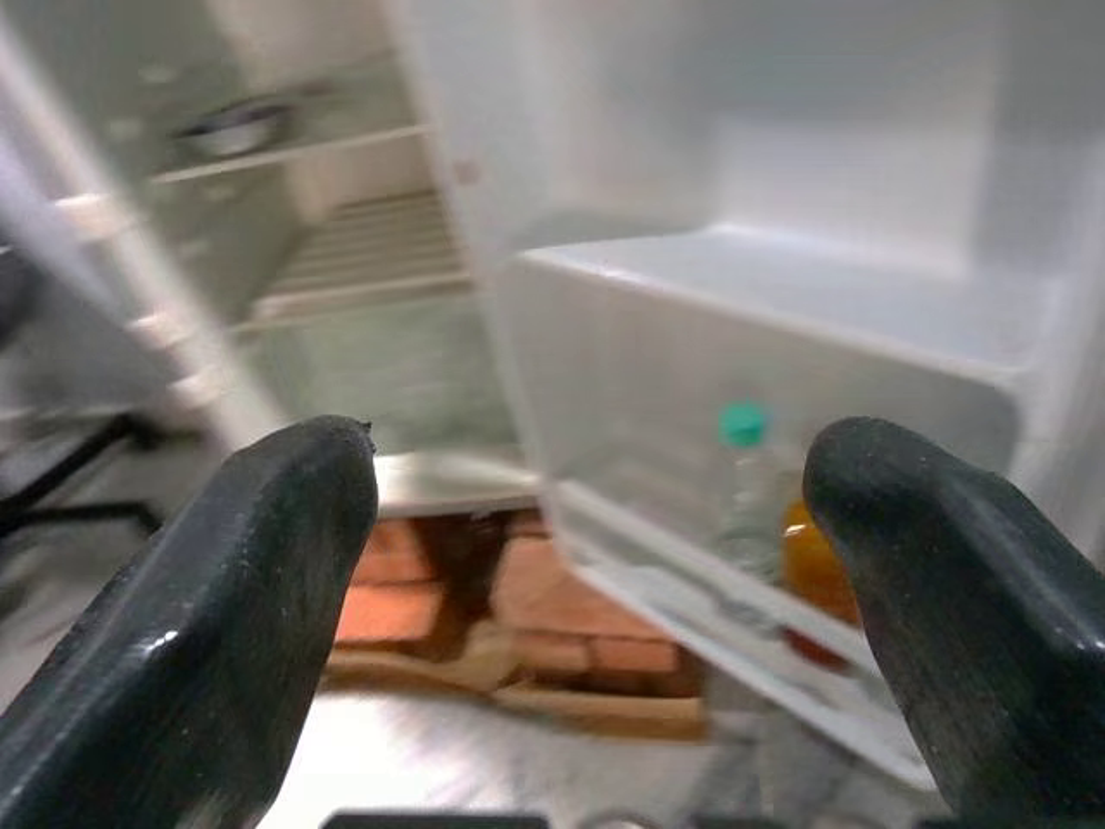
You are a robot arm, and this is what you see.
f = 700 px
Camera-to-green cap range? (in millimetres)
460
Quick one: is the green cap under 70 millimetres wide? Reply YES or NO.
YES
